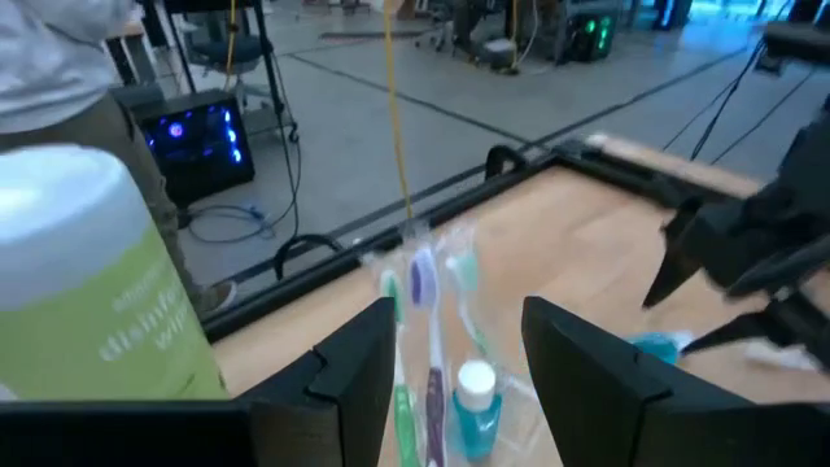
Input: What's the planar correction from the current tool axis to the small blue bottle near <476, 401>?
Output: 2.5 cm right and 12.5 cm down
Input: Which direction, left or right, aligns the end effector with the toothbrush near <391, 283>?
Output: left
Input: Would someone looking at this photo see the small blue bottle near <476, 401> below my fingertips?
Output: yes
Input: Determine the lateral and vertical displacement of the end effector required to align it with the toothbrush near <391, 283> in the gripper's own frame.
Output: 4.1 cm left and 14.6 cm down
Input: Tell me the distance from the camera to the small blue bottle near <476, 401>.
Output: around 25.5 cm
